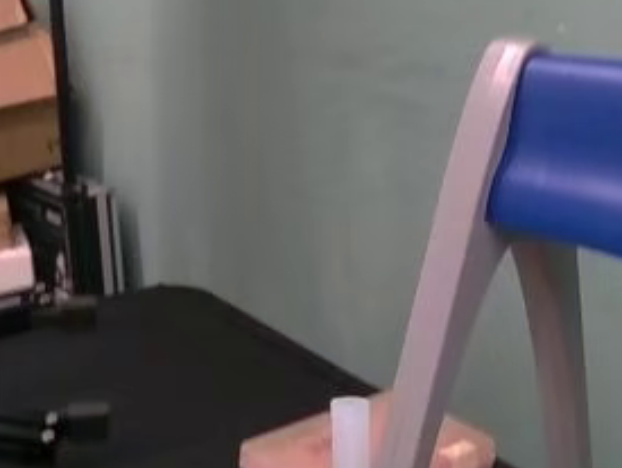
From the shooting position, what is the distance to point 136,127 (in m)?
1.705

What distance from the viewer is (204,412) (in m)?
0.643

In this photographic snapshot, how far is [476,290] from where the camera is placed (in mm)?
360

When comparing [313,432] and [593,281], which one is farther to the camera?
[593,281]

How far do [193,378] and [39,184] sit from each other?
1.232m

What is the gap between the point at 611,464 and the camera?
86.1 centimetres

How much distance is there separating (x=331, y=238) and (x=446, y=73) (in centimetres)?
32.4

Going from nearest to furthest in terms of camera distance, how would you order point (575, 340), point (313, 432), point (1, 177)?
point (575, 340)
point (313, 432)
point (1, 177)

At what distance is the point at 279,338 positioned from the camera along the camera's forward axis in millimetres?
768

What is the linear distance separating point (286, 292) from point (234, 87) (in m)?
0.322

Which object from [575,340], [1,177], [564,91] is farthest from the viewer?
[1,177]

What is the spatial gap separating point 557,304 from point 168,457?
0.295 meters

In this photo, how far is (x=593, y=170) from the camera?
1.049ft

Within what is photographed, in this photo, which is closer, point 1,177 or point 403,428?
point 403,428

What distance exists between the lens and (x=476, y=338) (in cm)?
98.5

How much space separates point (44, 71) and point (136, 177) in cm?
30.2

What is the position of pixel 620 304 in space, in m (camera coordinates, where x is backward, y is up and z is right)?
(-0.814, -0.063, 0.280)

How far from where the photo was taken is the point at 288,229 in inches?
50.82

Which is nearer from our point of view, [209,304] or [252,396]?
[252,396]

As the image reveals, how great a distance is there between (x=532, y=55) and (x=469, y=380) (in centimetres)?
70.4

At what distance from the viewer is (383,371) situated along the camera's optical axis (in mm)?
1151

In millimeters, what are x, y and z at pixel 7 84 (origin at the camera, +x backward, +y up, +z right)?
(-1763, 300, -608)

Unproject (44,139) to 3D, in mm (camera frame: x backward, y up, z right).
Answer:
(-1851, 200, -560)
